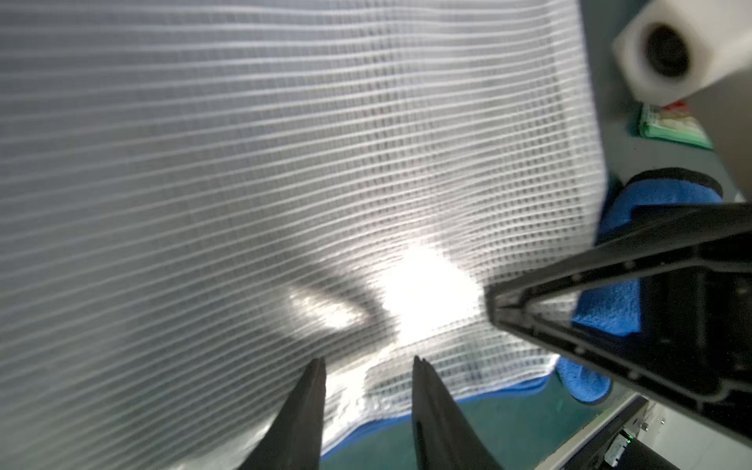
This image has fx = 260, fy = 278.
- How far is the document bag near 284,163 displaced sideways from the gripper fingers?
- It's 2.6 centimetres to the left.
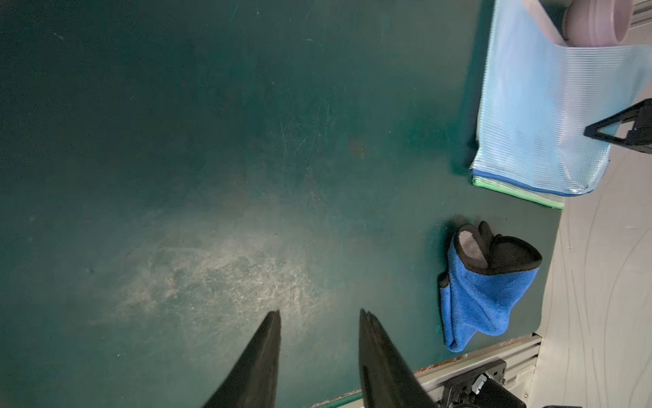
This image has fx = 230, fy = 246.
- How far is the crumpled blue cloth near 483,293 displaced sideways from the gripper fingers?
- It's 20.1 centimetres to the right.
